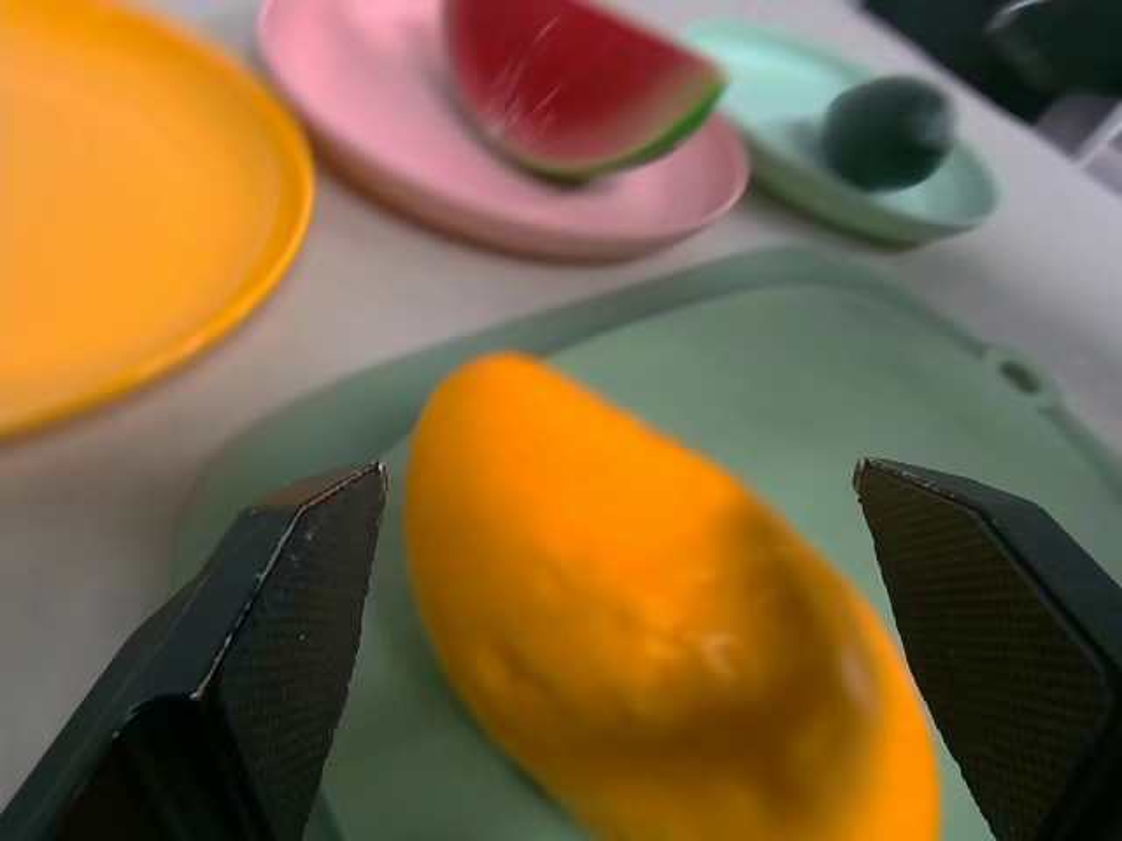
Input: need width of the dark avocado
(in millimetres) No need to be exact.
Output: 63 mm
Input: Which is closer: the mango, the dark avocado?
Output: The mango
